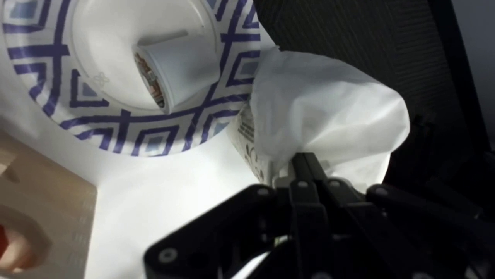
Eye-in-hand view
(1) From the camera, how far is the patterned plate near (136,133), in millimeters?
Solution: Estimated at 197 millimeters.
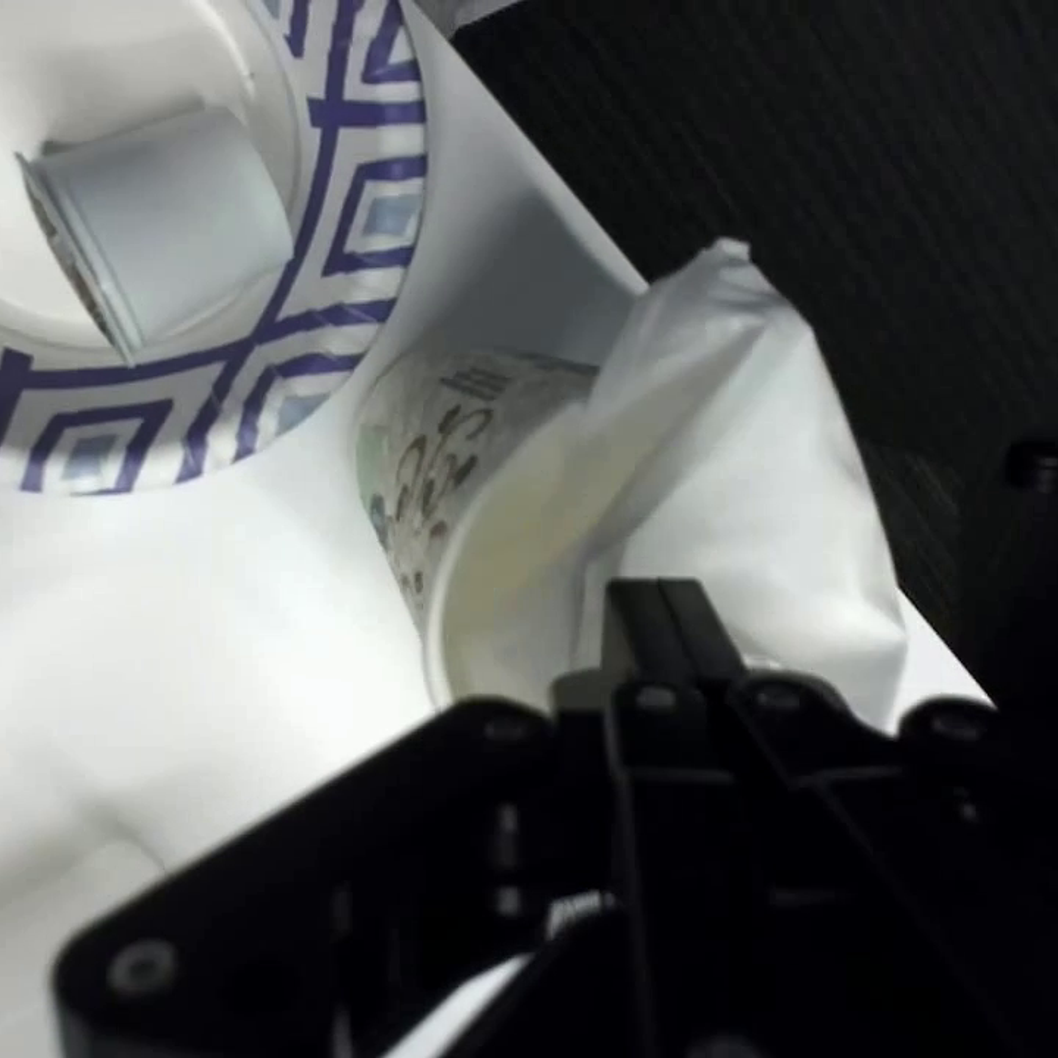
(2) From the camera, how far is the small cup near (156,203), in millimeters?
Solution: Estimated at 222 millimeters.
